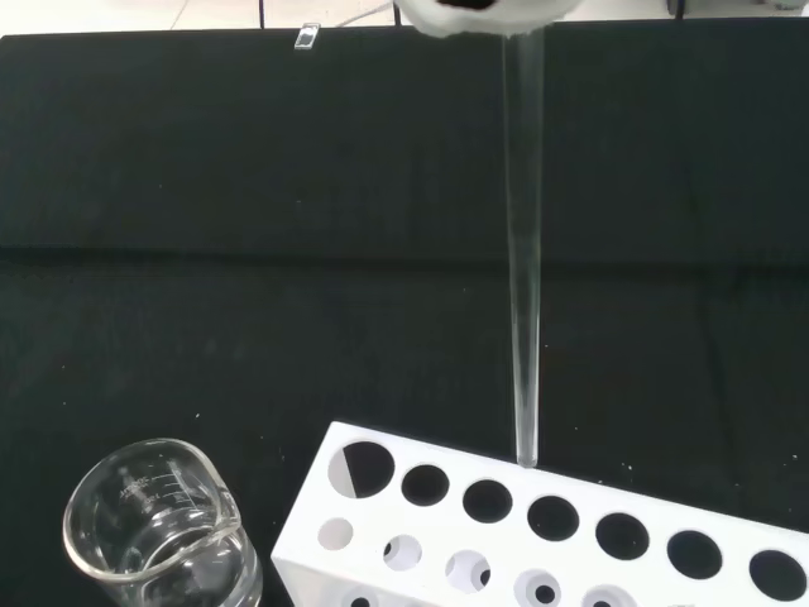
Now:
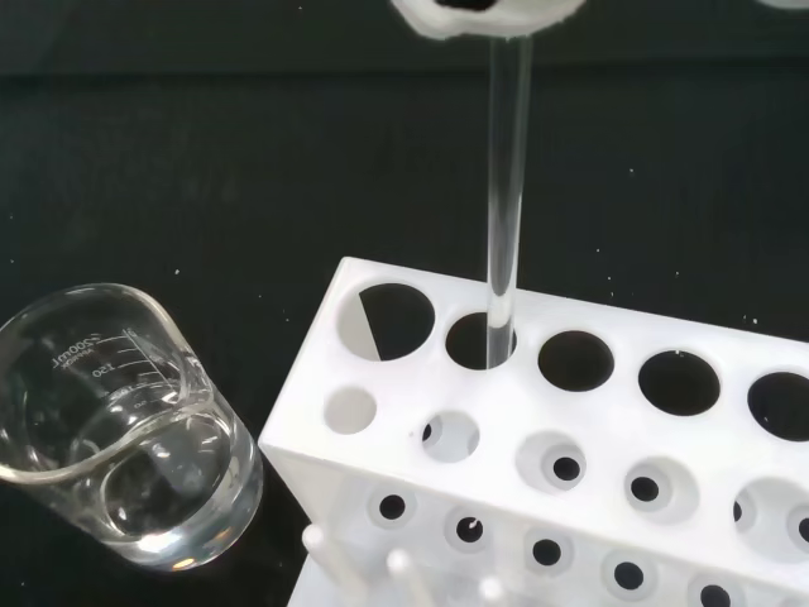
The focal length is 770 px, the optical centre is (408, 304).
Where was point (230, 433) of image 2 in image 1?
[241, 548]
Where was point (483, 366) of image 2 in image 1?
[428, 502]
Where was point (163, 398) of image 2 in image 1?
[190, 518]
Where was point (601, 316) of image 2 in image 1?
[506, 470]
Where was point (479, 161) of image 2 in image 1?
[434, 334]
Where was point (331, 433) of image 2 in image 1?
[323, 549]
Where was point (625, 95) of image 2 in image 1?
[544, 287]
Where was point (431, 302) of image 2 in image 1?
[392, 456]
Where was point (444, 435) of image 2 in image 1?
[400, 551]
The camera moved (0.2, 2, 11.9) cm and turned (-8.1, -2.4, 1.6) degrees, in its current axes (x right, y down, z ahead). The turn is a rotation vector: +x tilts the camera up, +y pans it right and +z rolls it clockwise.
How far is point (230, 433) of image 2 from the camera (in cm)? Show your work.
Match in image 1: (241, 548)
Lens distortion: small
Without the rotation = (241, 548) rotated by (8.1, 2.4, -1.6) degrees = (285, 435)
Shift in x = 285 - 230 = 55 px
Pixels from centre = 285 - 408 = -123 px
Depth = (focal length * move right - pixels from centre * move ahead) / shift = (770 * 0.2 - (-123) * 11.9) / 55 = (154 - (-1463.7)) / 55 = 1617.7 / 55 = 29.4 cm
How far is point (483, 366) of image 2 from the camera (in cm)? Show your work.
Match in image 1: (428, 502)
Lens distortion: small
Without the rotation = (428, 502) rotated by (8.1, 2.4, -1.6) degrees = (463, 389)
Shift in y = 389 - 366 = 23 px
Pixels from centre = 389 - 304 = 85 px
Depth = (focal length * move down - pixels from centre * move ahead) / shift = (770 * 2 - 85 * 11.9) / 23 = (1540 - 1011.5) / 23 = 528.5 / 23 = 23.0 cm
